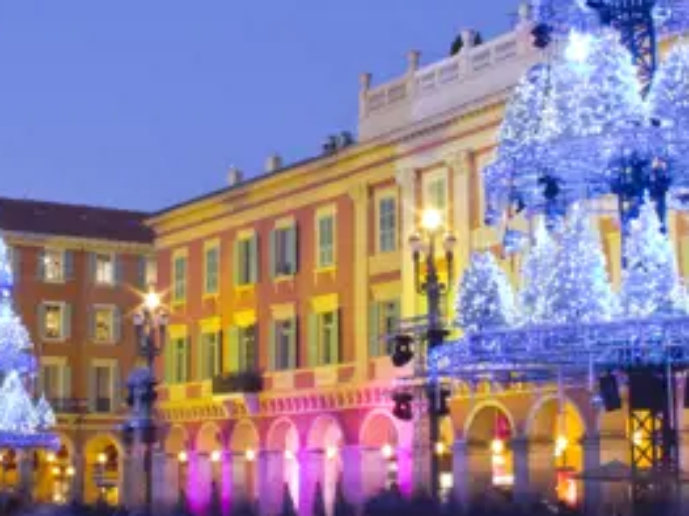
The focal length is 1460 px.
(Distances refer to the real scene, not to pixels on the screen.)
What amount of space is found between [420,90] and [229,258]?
11735 millimetres

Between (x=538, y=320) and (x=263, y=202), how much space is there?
32559 millimetres

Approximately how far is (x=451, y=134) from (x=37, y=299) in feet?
125

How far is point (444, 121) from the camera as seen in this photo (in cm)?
4360

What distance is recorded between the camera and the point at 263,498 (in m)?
50.5

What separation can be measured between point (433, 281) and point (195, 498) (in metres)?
25.6

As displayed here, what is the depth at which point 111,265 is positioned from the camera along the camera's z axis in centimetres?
7880

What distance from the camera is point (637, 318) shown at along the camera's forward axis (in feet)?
65.3

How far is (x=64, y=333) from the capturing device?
7628 cm

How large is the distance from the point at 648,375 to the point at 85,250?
59804mm

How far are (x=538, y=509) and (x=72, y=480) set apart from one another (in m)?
54.2

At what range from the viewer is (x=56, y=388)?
74.8 metres

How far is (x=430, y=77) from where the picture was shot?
45281mm

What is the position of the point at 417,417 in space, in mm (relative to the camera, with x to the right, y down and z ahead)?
(2130, 4680, 43065)

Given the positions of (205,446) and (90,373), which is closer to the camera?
(205,446)

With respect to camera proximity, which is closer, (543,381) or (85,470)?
(543,381)

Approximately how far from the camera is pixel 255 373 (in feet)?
166

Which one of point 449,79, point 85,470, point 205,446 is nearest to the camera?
point 449,79

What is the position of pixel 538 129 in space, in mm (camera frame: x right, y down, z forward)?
(2647, -1760, 20306)

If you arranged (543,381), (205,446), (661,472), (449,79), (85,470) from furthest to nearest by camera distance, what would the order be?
1. (85,470)
2. (205,446)
3. (449,79)
4. (543,381)
5. (661,472)

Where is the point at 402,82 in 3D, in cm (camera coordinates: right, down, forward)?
(182, -561, 4708)

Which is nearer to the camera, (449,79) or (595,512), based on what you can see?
(595,512)

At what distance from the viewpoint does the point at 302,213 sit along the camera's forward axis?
166ft
